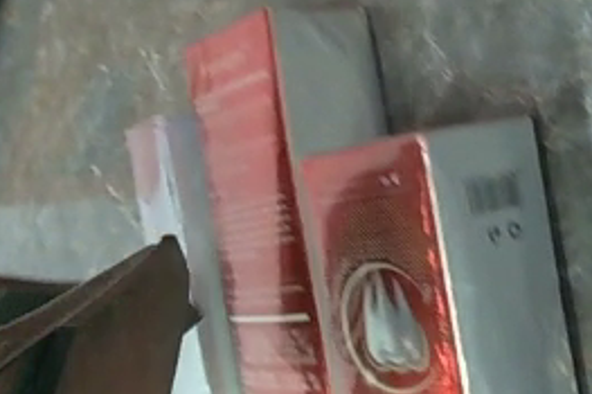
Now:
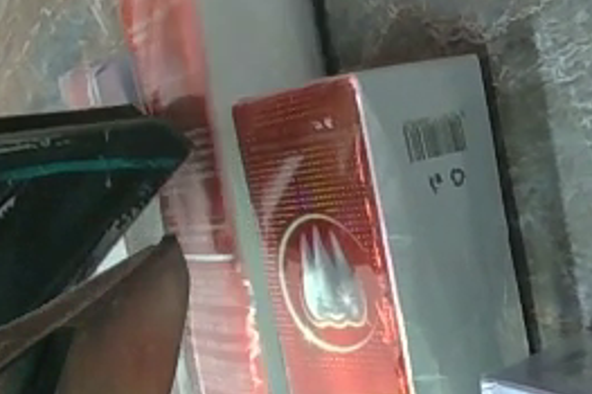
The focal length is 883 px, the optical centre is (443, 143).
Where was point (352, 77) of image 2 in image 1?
[418, 137]
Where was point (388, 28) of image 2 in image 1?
[443, 90]
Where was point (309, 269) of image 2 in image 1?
[372, 315]
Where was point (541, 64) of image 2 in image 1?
[590, 125]
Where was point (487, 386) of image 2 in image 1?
out of view
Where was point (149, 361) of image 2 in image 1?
on the gripper
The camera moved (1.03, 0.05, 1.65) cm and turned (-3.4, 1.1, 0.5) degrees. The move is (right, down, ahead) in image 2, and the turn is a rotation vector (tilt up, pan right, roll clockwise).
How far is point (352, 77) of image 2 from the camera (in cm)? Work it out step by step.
Match in image 1: (418, 137)
Lens distortion: small
With the camera's turn undone = (418, 137) rotated by (3.4, -1.1, -0.5) degrees = (401, 85)
Disparity in x = 401 - 352 = 49 px
Pixels from centre = 401 - 443 = -42 px
Depth = (focal length · move right - pixels from centre · move ahead) / disparity = (883 · 1.03 - (-42) · 1.65) / 49 = (909.49 - (-69.3)) / 49 = 978.79 / 49 = 20.0 cm
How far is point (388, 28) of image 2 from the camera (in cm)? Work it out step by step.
Match in image 1: (443, 90)
Lens distortion: small
With the camera's turn undone = (443, 90) rotated by (3.4, -1.1, -0.5) degrees = (425, 37)
Disparity in x = 425 - 388 = 37 px
Pixels from centre = 425 - 443 = -18 px
Depth = (focal length · move right - pixels from centre · move ahead) / disparity = (883 · 1.03 - (-18) · 1.65) / 37 = (909.49 - (-29.7)) / 37 = 939.19 / 37 = 25.4 cm
